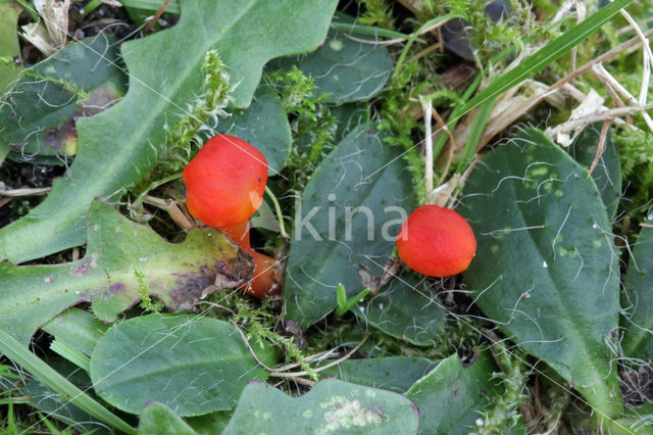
The small red mushroom @ column 231, row 200 is roughly 1cm across.
The broad green leaf @ column 546, row 262 is approximately 2cm in width.
The longest measurement of the small red mushroom @ column 231, row 200 is around 2cm.
From where the picture was taken, the thin dry stalk @ column 428, row 143 is about 13cm away.
Judging true size, the larger of the broad green leaf @ column 546, row 262 and the thin dry stalk @ column 428, row 143 is the broad green leaf.
